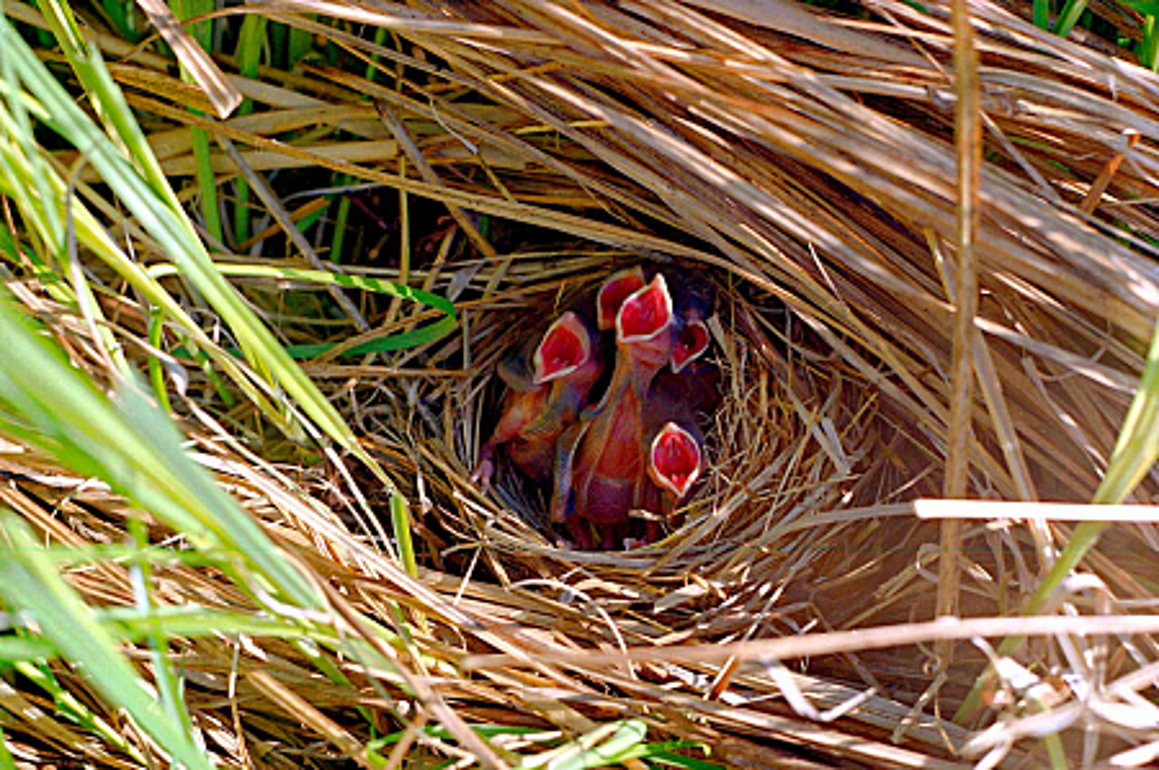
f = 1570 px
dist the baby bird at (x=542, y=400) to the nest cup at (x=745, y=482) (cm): 5.2
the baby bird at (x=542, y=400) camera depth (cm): 35.5
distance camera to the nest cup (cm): 33.2
